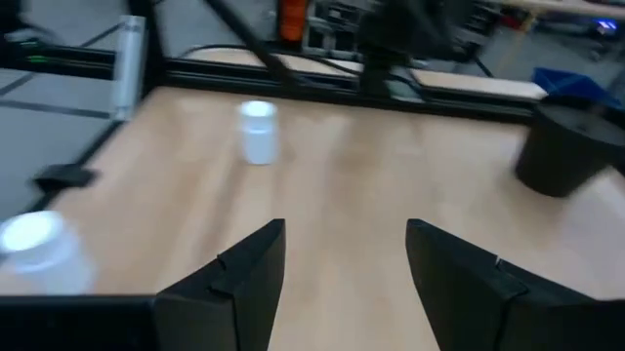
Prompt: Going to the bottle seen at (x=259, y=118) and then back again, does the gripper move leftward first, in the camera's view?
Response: yes

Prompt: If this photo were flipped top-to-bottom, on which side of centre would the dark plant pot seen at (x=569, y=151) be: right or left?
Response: right

